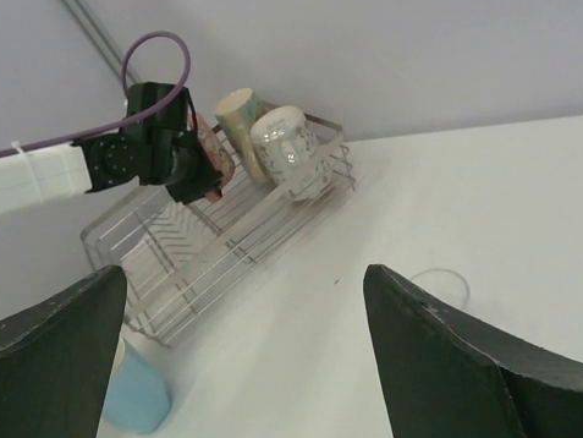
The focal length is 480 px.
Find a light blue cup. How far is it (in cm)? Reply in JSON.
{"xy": [137, 406], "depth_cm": 54.3}
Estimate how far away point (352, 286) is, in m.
0.590
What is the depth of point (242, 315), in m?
0.648
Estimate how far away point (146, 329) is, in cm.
72.3
